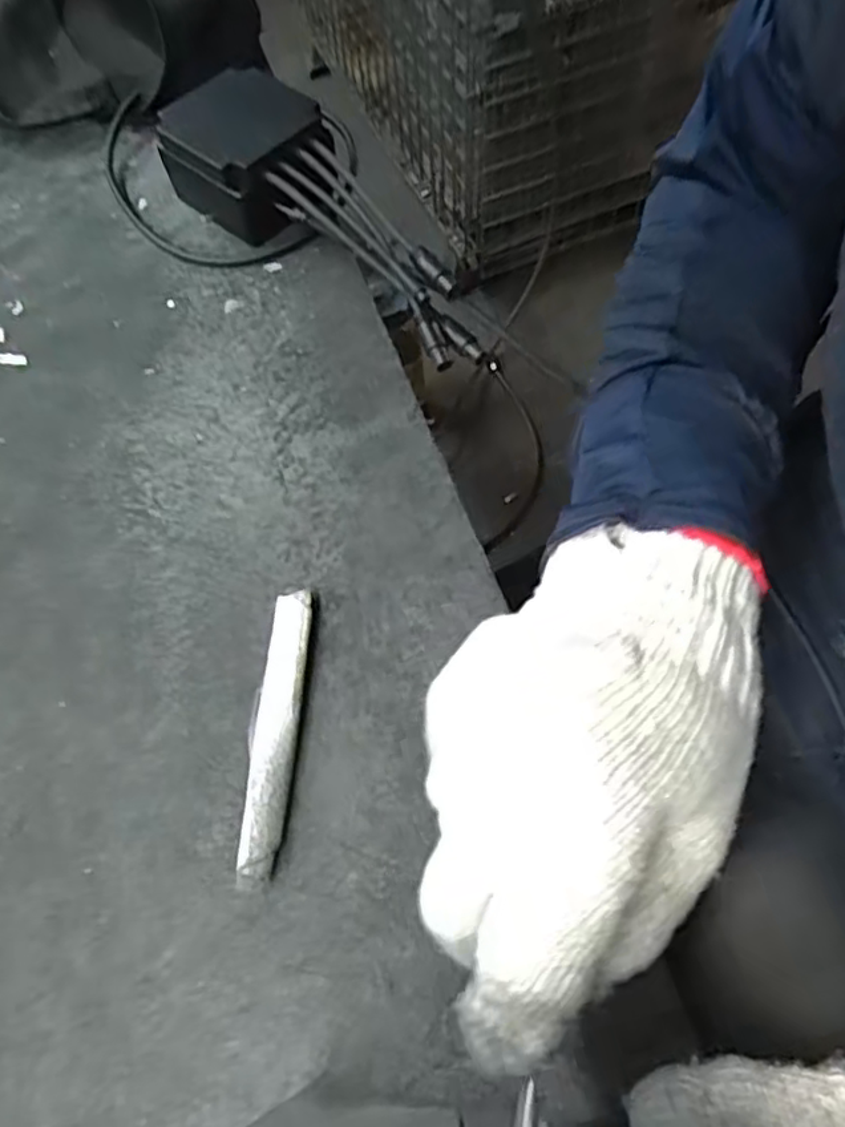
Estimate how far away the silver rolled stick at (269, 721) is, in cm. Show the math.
Opposite edges: (293, 592), (252, 889)
Real size: about 12.1 cm
Size in the image = sqrt((293 - 252)^2 + (889 - 592)^2) = 300 px
Focal length: about 740 px
Distance from the camera = focal length * real size / size in the image = 740 * 12.1 / 300 = 29.8 cm
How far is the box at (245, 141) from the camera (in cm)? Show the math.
Opposite edges: (157, 141), (289, 222)
Real size: about 9.0 cm
Size in the image = sqrt((289 - 157)^2 + (222 - 141)^2) = 155 px
Distance from the camera = focal length * real size / size in the image = 740 * 9.0 / 155 = 43.0 cm
